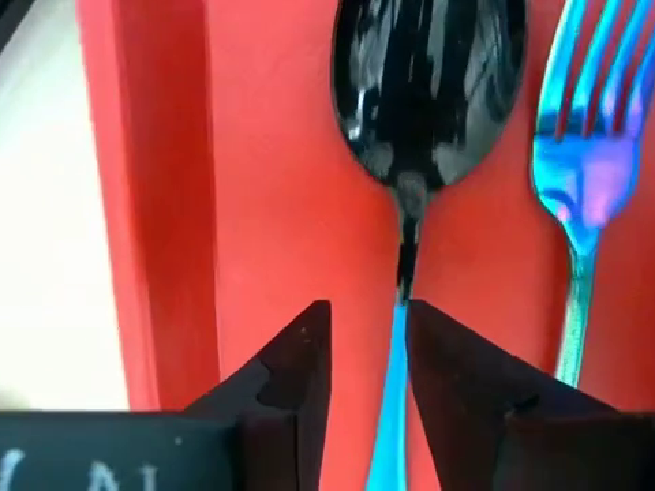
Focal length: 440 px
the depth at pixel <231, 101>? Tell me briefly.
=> 11.4 centimetres from the camera.
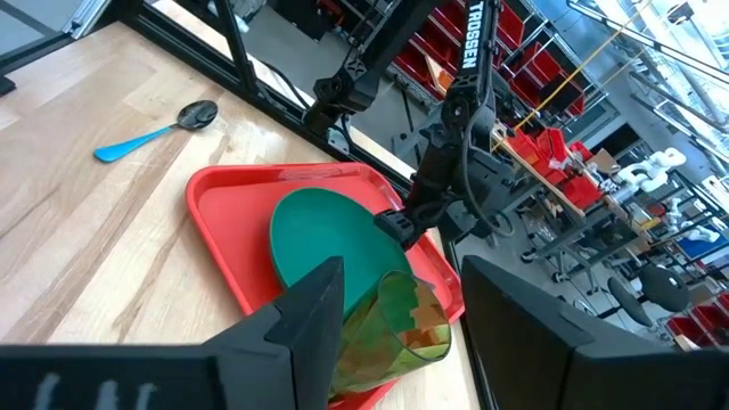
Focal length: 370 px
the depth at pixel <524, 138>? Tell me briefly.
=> 275.7 centimetres from the camera.
